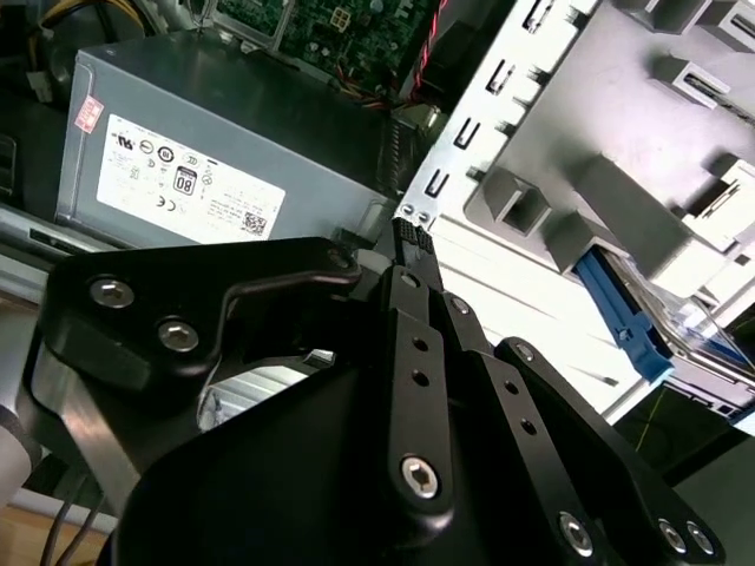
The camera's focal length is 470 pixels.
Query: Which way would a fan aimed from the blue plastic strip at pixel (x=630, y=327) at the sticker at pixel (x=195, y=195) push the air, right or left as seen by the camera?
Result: left
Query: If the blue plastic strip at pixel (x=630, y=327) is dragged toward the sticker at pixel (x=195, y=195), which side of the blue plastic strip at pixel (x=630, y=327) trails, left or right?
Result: right
